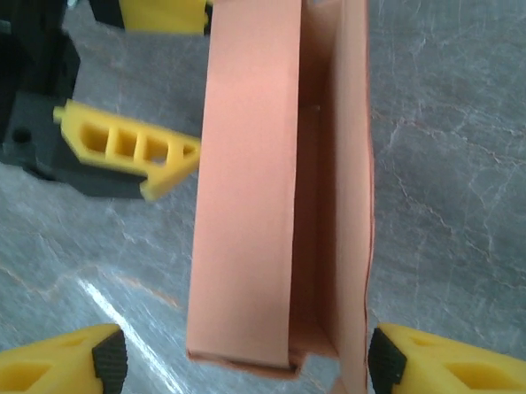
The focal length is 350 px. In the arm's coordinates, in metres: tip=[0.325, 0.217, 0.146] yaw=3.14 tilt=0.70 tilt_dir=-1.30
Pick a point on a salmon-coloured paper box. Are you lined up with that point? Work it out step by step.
Salmon-coloured paper box: pixel (282, 238)
Spot straight below the gripper: (262, 329)
Gap right in the image ≈ 0.008 m
Gap up in the image ≈ 0.030 m
Image right, in the arm's axes = (cos(yaw), sin(yaw)) = (cos(3.14), sin(3.14)) = (-1.000, 0.002)
Image up, in the arm's axes = (-sin(yaw), cos(yaw)) = (-0.002, -1.000)
Move = gap right × image right + gap up × image up = 0.008 × (-1.000, 0.002) + 0.030 × (-0.002, -1.000) = (-0.008, -0.030) m
Target = tip + move = (0.325, 0.217) + (-0.008, -0.030) = (0.317, 0.187) m
Distance to move = √((-0.008)² + (-0.030)²) = 0.031 m
Lined up (within 0.02 m)? 0.031 ≥ 0.02, so no
